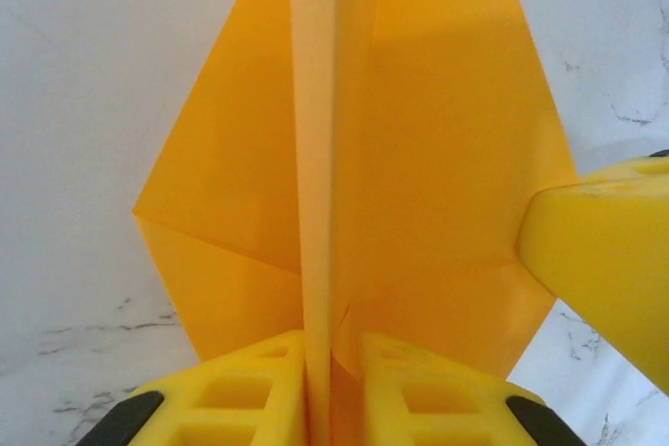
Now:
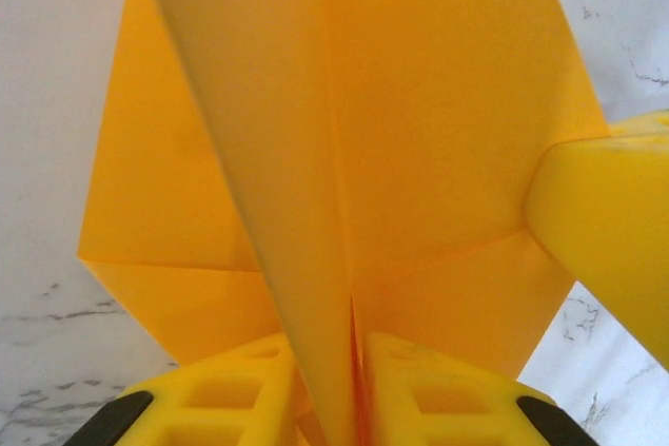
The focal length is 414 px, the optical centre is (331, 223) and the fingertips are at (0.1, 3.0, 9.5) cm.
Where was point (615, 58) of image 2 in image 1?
[597, 102]
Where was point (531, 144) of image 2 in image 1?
[519, 190]
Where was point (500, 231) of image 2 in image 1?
[493, 260]
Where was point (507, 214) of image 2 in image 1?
[497, 247]
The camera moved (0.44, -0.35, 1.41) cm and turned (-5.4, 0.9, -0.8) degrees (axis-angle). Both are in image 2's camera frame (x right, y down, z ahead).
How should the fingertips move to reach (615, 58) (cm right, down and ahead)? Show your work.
Same point in image 1: (597, 102)
Lens distortion: small
With the camera's turn undone = (597, 102) rotated by (5.4, -0.9, 0.8) degrees = (598, 64)
Disparity in x = 598 - 615 = -17 px
Pixels from centre = 598 - 331 = 267 px
Depth = (focal length * move right - pixels from centre * move ahead) / disparity = (414 * 0.44 - 267 * 1.41) / (-17) = (182.16 - 376.47) / (-17) = -194.31 / (-17) = 11.4 cm
Right of the camera = (x - centre x) * depth / focal length = (615 - 331) * 11.4 / 414 = 7.8 cm
Down from the camera = (y - centre y) * depth / focal length = (58 - 223) * 11.4 / 414 = -4.5 cm
From the fingertips = (right, down, depth) - fingertips = (7.8, -4.5, 11.4) - (0.1, 3.0, 9.5) = (7.7, -7.5, 1.9) cm
Between the fingers? no
